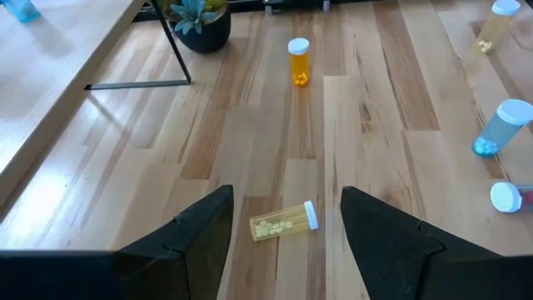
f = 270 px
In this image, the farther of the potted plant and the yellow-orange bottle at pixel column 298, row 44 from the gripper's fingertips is the potted plant.
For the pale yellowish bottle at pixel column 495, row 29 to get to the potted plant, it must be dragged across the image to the left.
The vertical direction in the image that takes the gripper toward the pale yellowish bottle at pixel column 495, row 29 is up.
